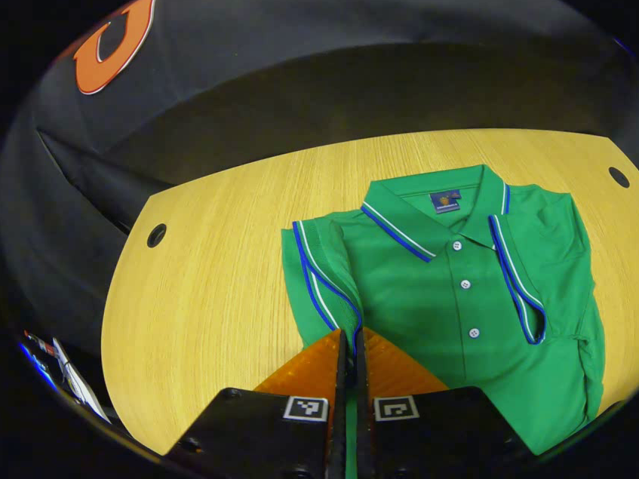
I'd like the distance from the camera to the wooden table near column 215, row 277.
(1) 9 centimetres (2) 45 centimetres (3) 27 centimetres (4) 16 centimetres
3
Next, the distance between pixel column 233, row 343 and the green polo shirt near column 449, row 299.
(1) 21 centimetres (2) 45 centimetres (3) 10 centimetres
1
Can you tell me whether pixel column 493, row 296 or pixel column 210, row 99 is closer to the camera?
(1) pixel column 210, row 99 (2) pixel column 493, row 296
2
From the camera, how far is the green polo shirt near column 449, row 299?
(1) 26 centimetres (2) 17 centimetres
2
